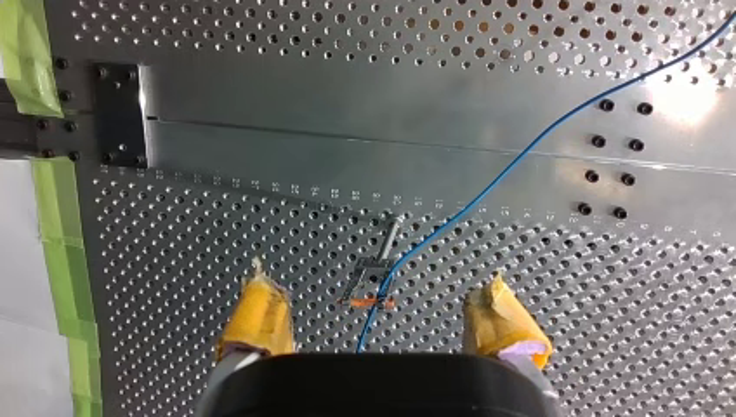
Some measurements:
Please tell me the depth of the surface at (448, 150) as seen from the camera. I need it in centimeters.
46.9 cm
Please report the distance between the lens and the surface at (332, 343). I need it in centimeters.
55.7 cm
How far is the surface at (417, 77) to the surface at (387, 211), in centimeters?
12.5 cm
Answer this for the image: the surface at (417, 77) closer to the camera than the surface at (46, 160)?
yes
